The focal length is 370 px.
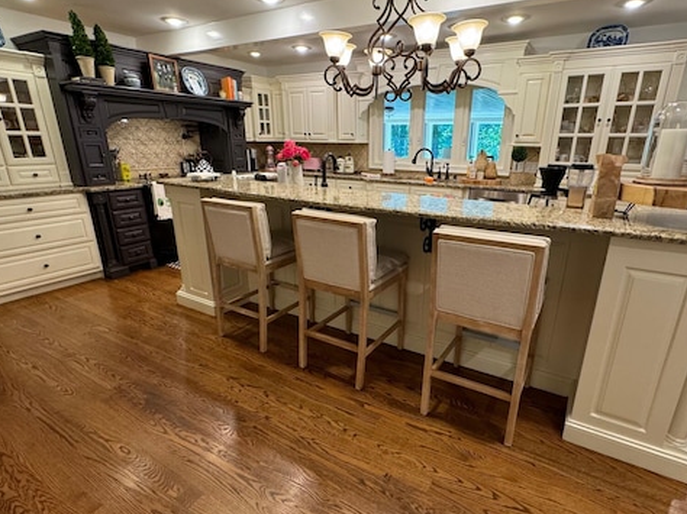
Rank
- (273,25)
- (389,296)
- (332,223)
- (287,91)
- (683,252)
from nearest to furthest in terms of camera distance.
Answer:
(683,252), (332,223), (389,296), (273,25), (287,91)

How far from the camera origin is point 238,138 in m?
4.93

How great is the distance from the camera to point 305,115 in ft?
18.0

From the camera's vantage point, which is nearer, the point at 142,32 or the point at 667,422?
the point at 667,422

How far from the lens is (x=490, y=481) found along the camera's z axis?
4.79 feet

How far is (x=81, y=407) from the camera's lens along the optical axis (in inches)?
78.0

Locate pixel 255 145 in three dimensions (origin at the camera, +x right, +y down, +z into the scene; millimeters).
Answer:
(-1350, -1765, 6059)

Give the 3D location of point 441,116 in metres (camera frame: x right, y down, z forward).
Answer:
(1.30, -1.82, 4.75)

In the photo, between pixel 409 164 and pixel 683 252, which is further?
pixel 409 164

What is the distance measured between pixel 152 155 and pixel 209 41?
1.45 metres

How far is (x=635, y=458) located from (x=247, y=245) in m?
2.22

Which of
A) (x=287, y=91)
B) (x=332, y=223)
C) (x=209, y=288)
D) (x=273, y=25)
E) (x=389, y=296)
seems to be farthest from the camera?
(x=287, y=91)

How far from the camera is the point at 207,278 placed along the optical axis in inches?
116

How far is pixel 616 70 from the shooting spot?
10.9ft

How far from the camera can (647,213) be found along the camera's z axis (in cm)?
161

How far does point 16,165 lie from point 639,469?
4.79 meters

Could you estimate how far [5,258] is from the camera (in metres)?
3.27

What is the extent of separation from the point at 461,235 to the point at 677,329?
2.93 feet

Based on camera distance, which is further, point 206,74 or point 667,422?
point 206,74

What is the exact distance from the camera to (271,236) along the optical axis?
8.43ft

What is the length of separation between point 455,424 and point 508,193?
2.74 meters

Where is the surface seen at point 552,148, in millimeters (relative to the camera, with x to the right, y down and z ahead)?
(2245, -1154, 3773)

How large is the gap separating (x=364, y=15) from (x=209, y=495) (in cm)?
337
